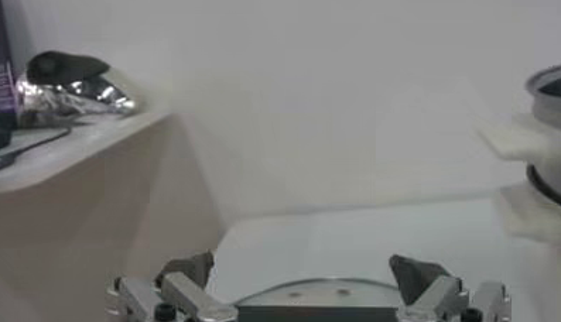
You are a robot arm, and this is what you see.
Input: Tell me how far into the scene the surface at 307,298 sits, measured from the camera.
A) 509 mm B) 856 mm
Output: A)
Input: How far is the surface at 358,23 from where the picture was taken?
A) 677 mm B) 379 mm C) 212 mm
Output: A)
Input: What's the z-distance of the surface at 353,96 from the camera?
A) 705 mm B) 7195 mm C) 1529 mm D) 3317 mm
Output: A)
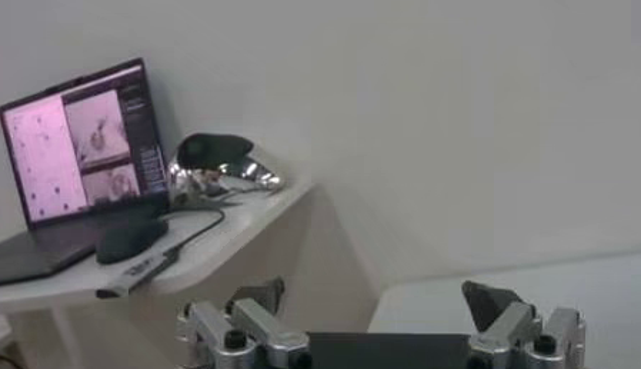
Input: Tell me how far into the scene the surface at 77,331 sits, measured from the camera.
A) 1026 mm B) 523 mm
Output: A)
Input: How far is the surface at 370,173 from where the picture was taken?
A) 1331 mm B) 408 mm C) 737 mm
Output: C)
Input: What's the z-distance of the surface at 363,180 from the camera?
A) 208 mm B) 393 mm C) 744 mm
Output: C)
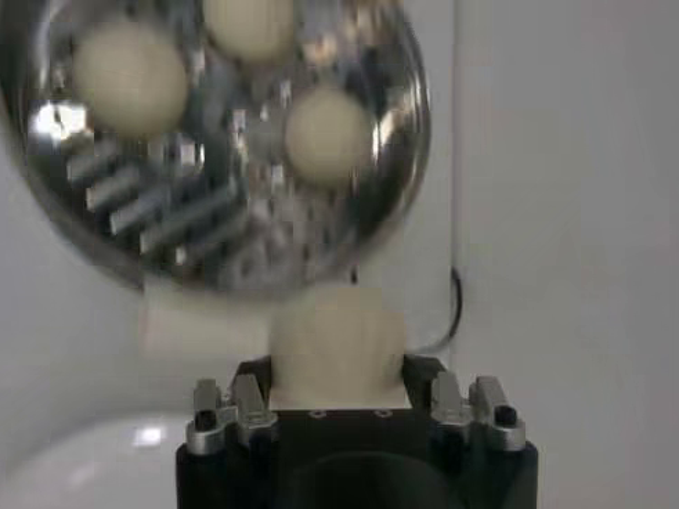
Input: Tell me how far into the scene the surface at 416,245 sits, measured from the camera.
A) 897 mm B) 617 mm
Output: B)
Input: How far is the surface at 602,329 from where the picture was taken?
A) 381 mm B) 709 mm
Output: B)
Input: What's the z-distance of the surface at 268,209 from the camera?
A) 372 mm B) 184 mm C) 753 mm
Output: A)
